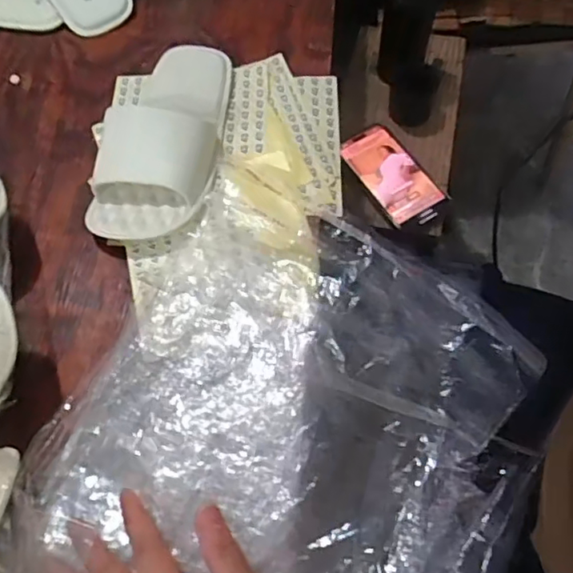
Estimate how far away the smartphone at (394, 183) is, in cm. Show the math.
Edges: (353, 137), (429, 222)
Physical size across the line of sight ~ 14.4 cm
Size in the image = sqrt((429 - 353)**2 + (222 - 137)**2) = 114 px
Focal length ~ 590 px
Depth = focal length * physical size / size in the image = 590 * 14.4 / 114 = 74.5 cm
